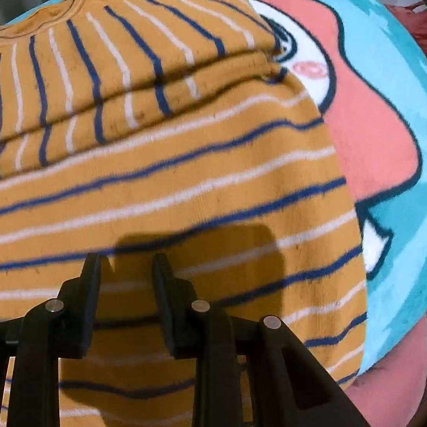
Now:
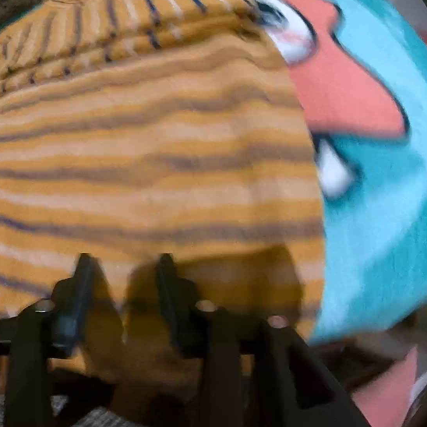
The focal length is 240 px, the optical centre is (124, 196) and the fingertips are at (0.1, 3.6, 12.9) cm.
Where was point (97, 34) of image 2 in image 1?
[70, 91]
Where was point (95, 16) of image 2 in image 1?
[59, 61]
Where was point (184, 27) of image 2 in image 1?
[197, 76]
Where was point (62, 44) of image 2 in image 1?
[23, 110]
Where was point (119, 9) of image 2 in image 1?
[91, 48]
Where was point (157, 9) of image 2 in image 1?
[151, 47]
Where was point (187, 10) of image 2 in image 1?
[196, 48]
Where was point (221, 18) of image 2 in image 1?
[243, 58]
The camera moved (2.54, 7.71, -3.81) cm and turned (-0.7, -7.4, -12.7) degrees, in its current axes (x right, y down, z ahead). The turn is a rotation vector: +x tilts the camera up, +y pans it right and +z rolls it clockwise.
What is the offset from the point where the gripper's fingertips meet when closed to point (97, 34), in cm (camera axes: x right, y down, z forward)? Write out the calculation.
Match in image 1: (70, 91)
Lens distortion: too large to triangulate
Estimated depth ≈ 18.6 cm
Right of the camera ≈ -2.6 cm
Down from the camera ≈ -15.2 cm
From the fingertips = (right, down, depth) - fingertips = (-2.6, -15.2, 18.6) - (0.1, 3.6, 12.9) = (-2.7, -18.8, 5.7) cm
Would the fingertips close on that exact spot? no
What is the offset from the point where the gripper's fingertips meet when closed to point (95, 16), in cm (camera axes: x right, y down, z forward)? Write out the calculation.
Match in image 1: (59, 61)
Lens distortion: too large to triangulate
Estimated depth ≈ 19.6 cm
Right of the camera ≈ -3.0 cm
Down from the camera ≈ -18.6 cm
From the fingertips = (right, down, depth) - fingertips = (-3.0, -18.6, 19.6) - (0.1, 3.6, 12.9) = (-3.1, -22.2, 6.7) cm
Would the fingertips close on that exact spot? no
